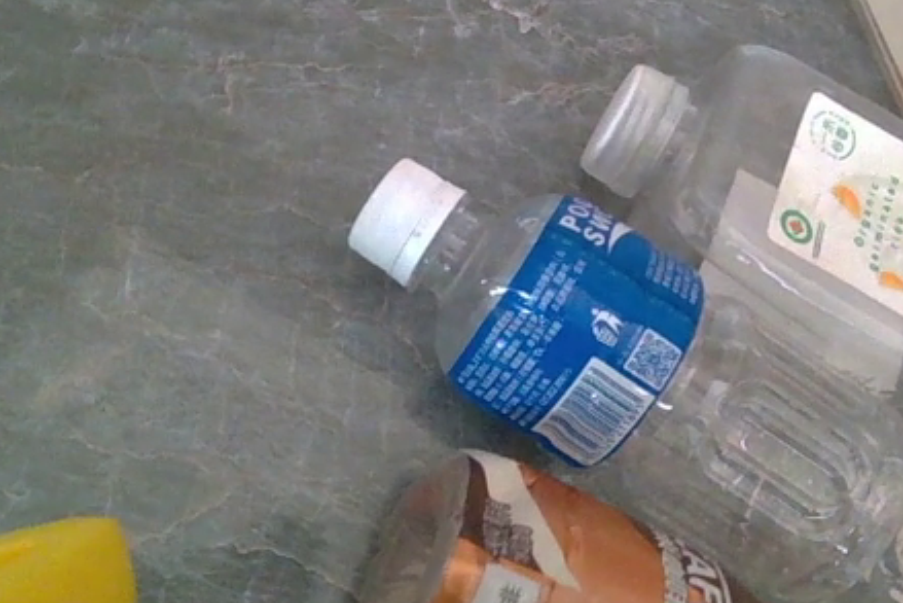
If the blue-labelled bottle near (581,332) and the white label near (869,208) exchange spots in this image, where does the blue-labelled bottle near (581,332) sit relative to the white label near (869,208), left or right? Right
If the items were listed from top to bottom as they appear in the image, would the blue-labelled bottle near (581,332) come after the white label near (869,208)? Yes
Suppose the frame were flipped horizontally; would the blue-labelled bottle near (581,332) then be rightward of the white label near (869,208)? Yes
